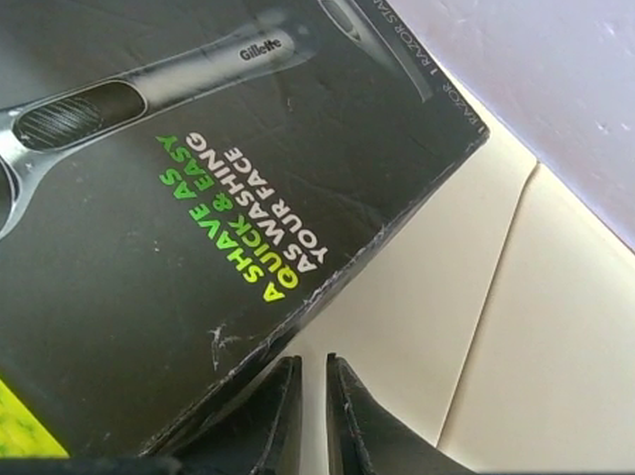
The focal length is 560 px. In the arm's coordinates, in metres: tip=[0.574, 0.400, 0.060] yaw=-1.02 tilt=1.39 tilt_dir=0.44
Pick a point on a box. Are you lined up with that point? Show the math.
Box: at (127, 162)
Going straight down, the gripper lands at: (310, 368)
Offset right in the picture ≈ -0.060 m
Offset up in the picture ≈ 0.009 m
Picture right, in the arm's axes = (cos(yaw), sin(yaw)) = (cos(-1.02), sin(-1.02)) = (0.523, -0.852)
Picture up, in the arm's axes = (-sin(yaw), cos(yaw)) = (0.852, 0.523)
Move = offset right · picture right + offset up · picture up = -0.060 · (0.523, -0.852) + 0.009 · (0.852, 0.523) = (-0.024, 0.056) m
New position = tip + move = (0.574, 0.400) + (-0.024, 0.056) = (0.550, 0.456) m
Distance to move = √((-0.024)² + 0.056²) = 0.061 m
Lined up (within 0.02 m)? 0.061 ≥ 0.02, so no
